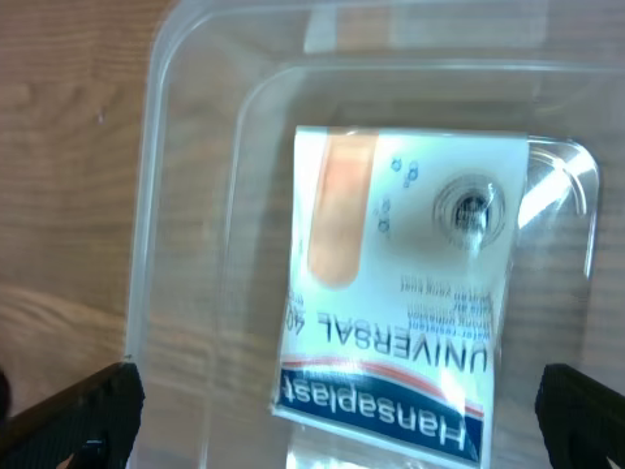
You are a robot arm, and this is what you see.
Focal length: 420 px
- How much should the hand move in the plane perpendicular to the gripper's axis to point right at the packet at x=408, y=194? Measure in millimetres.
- 24 mm to the right; 26 mm up
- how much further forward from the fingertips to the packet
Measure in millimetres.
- 58 mm
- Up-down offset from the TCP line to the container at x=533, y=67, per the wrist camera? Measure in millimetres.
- 62 mm up
